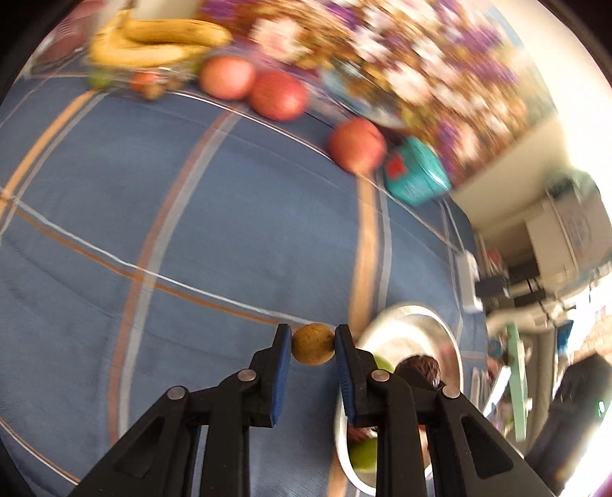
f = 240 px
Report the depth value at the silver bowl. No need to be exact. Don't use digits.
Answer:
Twenty-eight centimetres
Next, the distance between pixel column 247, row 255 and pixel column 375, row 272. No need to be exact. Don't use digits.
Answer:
Sixteen centimetres
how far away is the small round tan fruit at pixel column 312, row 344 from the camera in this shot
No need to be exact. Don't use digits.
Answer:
Twelve centimetres
